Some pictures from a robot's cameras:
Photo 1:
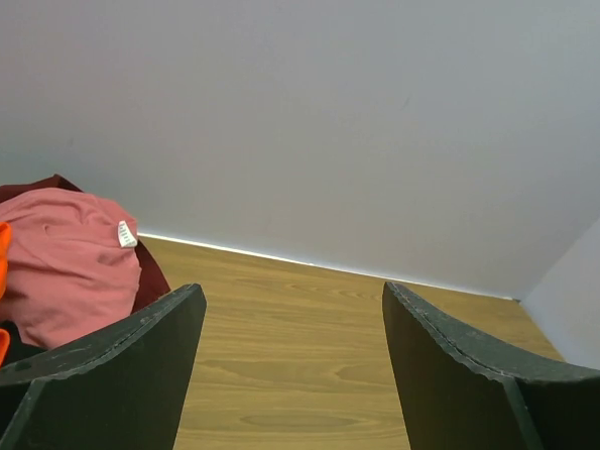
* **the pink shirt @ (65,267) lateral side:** left
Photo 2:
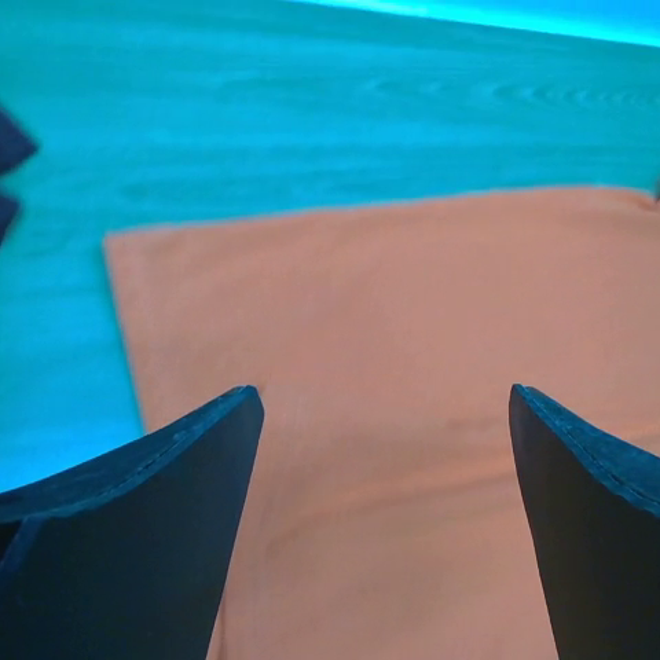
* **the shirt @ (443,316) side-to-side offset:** right by 2.9 cm
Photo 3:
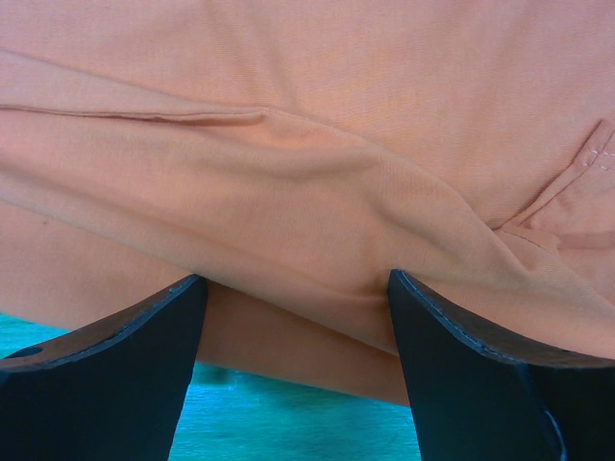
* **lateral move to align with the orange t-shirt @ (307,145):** right by 0.5 cm
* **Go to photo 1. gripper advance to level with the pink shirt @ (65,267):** 14.9 cm
